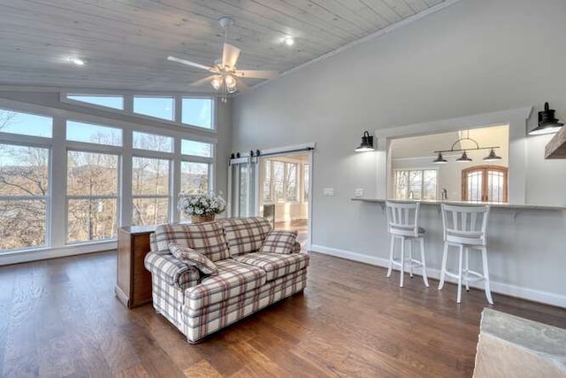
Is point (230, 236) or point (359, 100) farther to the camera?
point (359, 100)

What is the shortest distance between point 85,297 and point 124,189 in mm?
2885

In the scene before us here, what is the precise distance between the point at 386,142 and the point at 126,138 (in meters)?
5.12

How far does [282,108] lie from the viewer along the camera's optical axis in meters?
5.98

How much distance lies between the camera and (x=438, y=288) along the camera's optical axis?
3443mm

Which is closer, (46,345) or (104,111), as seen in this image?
(46,345)

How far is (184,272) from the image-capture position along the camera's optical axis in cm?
222

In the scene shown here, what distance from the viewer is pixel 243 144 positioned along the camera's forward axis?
6.94m

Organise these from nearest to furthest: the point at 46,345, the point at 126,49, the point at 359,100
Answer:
the point at 46,345 < the point at 126,49 < the point at 359,100

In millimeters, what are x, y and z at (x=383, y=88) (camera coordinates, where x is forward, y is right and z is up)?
(4367, 1673, 1666)

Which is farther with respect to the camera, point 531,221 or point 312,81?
point 312,81

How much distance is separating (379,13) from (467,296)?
4025 mm

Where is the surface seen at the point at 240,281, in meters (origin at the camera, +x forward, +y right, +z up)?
(2.38, -0.39, -0.84)

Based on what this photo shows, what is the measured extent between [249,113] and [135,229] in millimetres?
4595

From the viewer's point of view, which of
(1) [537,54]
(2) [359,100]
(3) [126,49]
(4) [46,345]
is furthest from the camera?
(2) [359,100]

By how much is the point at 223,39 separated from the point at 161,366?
13.6 feet

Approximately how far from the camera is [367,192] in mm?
4543

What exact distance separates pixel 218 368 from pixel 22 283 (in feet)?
10.8

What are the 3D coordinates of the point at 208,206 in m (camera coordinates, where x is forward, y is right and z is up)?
(3.29, -0.94, -0.22)

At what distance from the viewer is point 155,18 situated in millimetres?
3176

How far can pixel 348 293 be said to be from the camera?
10.7 ft

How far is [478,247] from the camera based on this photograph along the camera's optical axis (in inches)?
123

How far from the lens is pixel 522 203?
314cm
